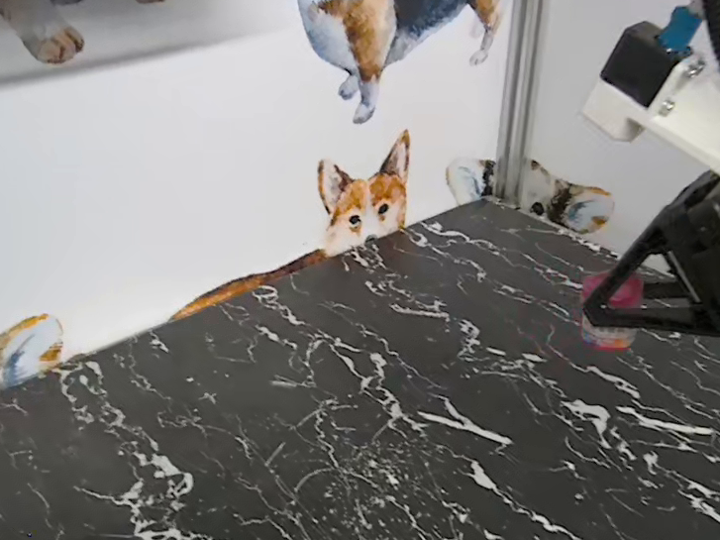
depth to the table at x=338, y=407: 57.2 cm
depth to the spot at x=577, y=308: 70.0 cm
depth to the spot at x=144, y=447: 52.6 cm
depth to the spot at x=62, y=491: 48.7 cm
